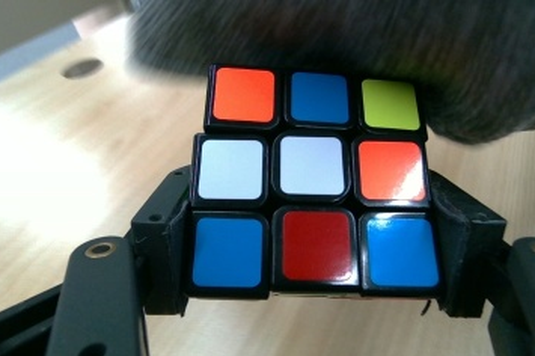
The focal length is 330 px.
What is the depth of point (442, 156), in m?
0.248
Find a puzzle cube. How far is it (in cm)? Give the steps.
Pixel: (312, 181)
Opposite edges: (192, 181), (428, 181)
Size in pixels = 428 − 192 = 236 px
Actual size ≈ 6.0 cm
Distance = focal length × actual size ÷ size in pixels = 330 × 6.0 ÷ 236 = 8.4 cm
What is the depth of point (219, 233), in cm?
8.0
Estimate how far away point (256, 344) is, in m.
0.170
